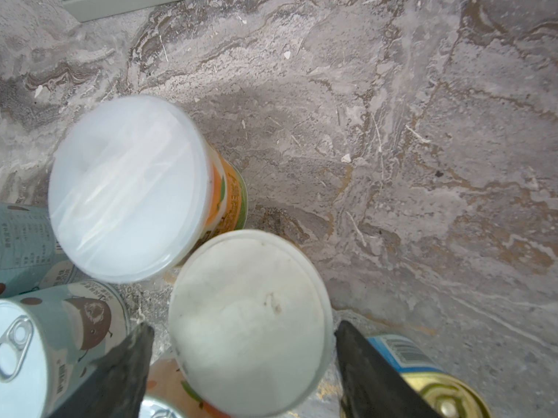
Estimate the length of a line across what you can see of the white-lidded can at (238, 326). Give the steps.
Physical span ≈ 5.6 cm
Edges: (172, 344), (329, 303)
Span in the image = √((329 − 172)² + (344 − 303)²) = 162 px
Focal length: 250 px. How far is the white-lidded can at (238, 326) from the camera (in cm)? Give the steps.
Depth = focal length × physical span / span in the image = 250 × 5.6 / 162 = 8.6 cm
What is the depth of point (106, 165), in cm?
10.5
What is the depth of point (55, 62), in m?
0.240
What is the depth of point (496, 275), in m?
0.139
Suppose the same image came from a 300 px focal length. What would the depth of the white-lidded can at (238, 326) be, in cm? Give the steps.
Depth = focal length × physical span / span in the image = 300 × 5.6 / 162 = 10.4 cm
